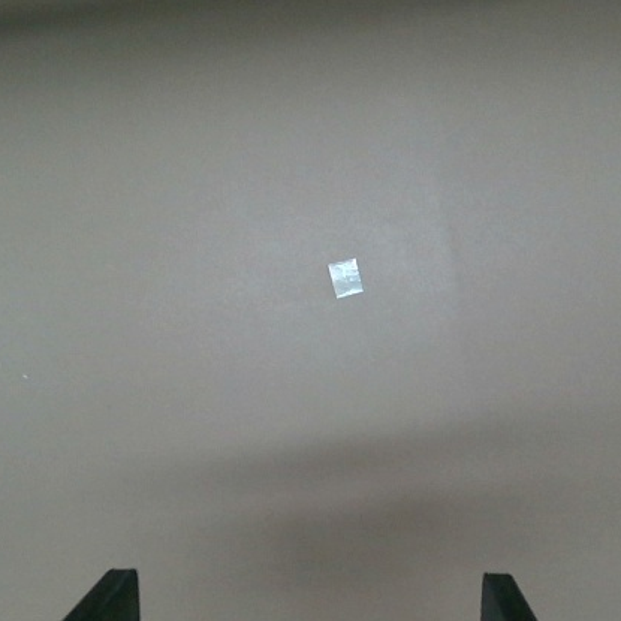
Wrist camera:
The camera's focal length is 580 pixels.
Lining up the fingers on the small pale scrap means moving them 1cm to the right and 11cm up.
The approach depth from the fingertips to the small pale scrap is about 34cm.
